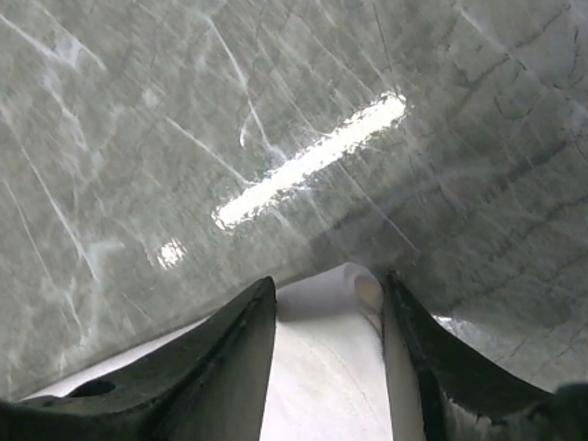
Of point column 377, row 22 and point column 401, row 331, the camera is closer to point column 401, row 331.
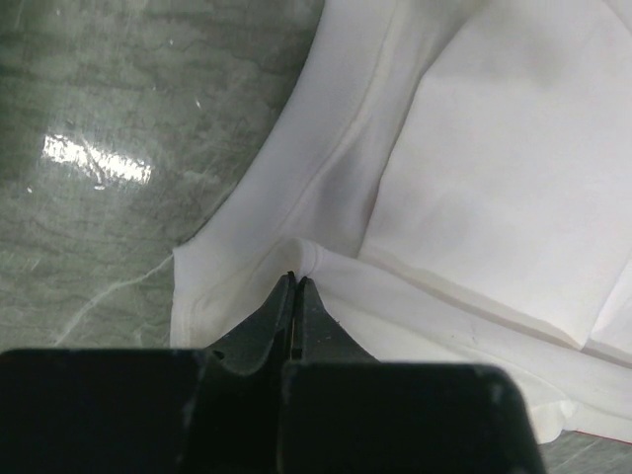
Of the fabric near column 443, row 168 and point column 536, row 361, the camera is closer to the fabric near column 443, row 168.
